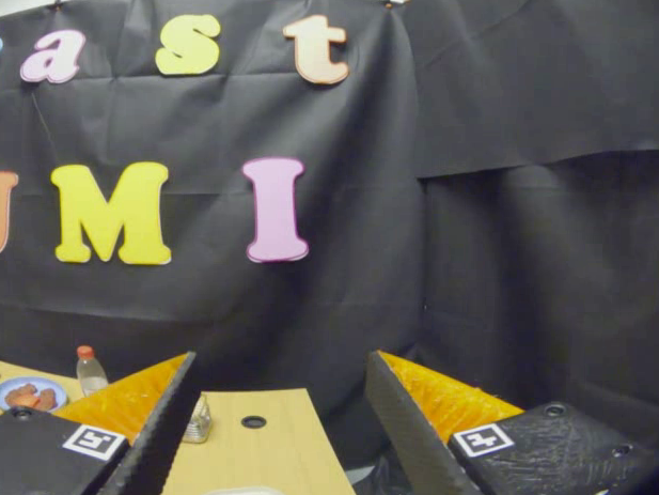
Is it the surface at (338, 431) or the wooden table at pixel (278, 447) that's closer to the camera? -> The wooden table at pixel (278, 447)
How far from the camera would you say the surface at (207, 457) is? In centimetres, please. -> 53 centimetres
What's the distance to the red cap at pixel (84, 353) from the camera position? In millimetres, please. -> 515 millimetres
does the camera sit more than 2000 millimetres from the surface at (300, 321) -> No
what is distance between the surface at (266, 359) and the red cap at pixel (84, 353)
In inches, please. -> 21 inches
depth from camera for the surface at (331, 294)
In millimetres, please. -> 975 millimetres
